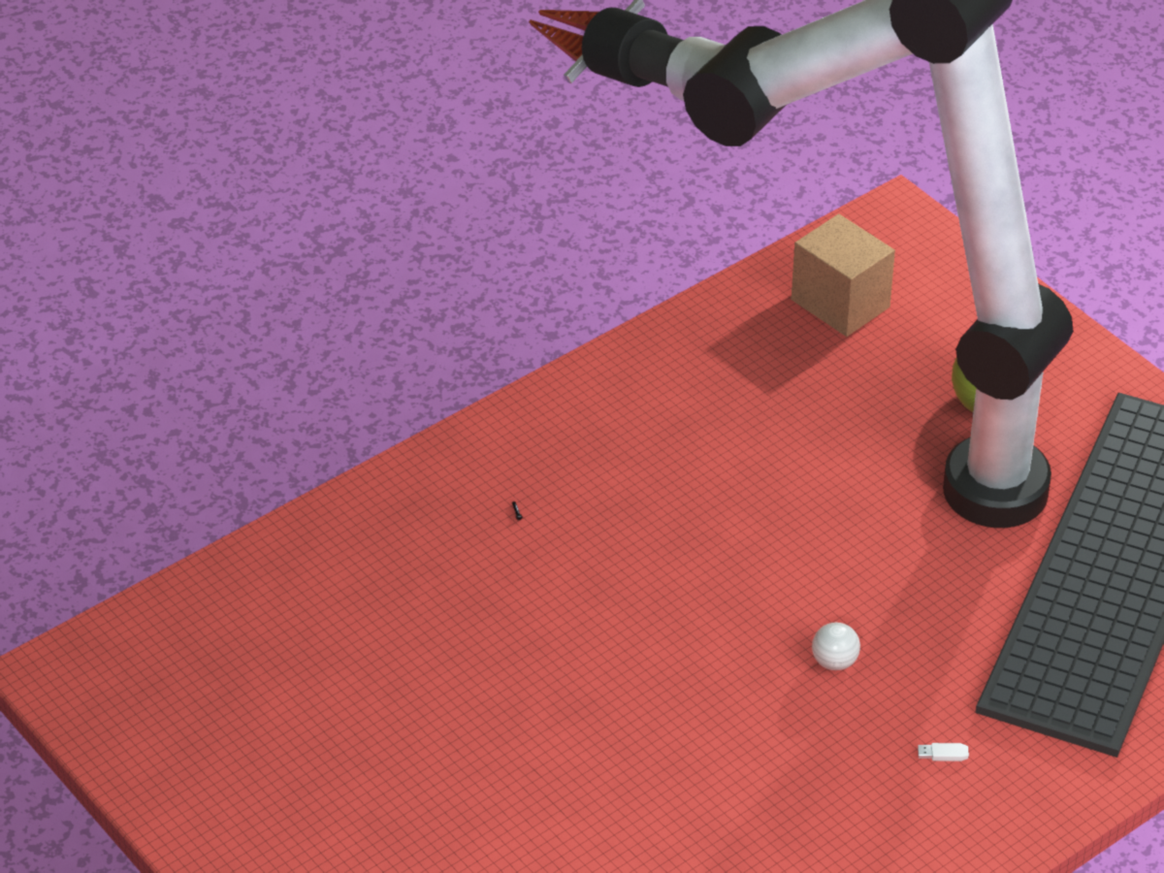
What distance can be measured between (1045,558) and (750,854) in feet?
1.429

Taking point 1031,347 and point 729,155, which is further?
point 729,155

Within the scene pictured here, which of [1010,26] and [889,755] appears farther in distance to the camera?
[1010,26]

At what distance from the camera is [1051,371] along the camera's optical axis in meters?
3.213

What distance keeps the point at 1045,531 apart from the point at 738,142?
492mm

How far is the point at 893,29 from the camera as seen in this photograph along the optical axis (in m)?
2.760

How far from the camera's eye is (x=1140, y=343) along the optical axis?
13.650ft

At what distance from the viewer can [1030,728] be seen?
288.2 cm

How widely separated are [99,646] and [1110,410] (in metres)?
0.985

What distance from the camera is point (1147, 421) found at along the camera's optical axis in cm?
313.9

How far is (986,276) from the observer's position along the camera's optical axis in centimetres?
288.9

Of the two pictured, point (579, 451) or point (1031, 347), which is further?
point (579, 451)

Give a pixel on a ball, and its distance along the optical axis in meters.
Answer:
[835, 646], 2.906 meters

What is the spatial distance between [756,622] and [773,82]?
0.494 m

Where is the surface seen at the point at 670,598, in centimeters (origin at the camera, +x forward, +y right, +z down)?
(299.9, 8.1, 14.7)

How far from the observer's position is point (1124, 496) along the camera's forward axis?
307.2 cm

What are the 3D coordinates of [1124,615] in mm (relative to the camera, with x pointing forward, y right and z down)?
(2961, 489, 161)

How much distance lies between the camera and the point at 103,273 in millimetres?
4255

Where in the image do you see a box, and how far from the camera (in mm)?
(842,274), 3201 mm
